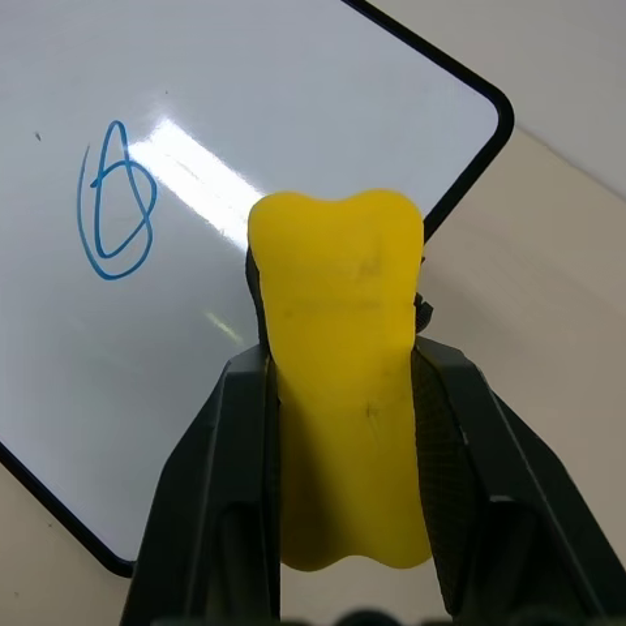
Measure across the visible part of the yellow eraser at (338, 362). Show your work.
Real size: about 6.5 cm
Edge pixels: (334, 200), (344, 557)
Size in the image = sqrt((344 - 334)^2 + (557 - 200)^2) = 357 px
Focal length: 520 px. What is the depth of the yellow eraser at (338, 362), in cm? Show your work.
Depth = focal length * real size / size in the image = 520 * 6.5 / 357 = 9.5 cm
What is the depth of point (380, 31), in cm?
14.9
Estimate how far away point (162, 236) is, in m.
0.155
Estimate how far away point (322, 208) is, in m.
0.098
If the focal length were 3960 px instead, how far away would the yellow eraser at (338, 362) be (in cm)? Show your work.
Depth = focal length * real size / size in the image = 3960 * 6.5 / 357 = 72.1 cm
